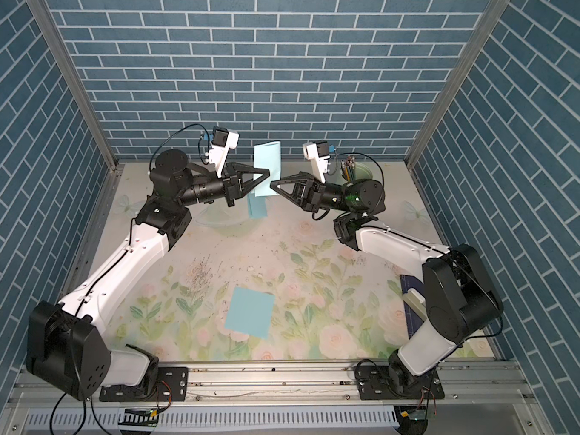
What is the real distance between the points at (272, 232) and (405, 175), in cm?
59.6
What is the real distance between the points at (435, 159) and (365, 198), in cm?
69.0
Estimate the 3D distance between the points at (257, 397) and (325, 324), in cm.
24.9
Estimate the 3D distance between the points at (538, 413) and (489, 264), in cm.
34.2
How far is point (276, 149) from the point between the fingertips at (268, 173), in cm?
5.2
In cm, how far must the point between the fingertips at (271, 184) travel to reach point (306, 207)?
9.0
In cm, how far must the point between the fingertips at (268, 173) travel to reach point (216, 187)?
11.4
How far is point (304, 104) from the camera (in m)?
1.069
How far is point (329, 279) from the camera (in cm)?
92.6
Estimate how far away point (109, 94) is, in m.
1.041
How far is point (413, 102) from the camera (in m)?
1.062
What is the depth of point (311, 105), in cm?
107.5
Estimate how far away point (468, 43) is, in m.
0.910
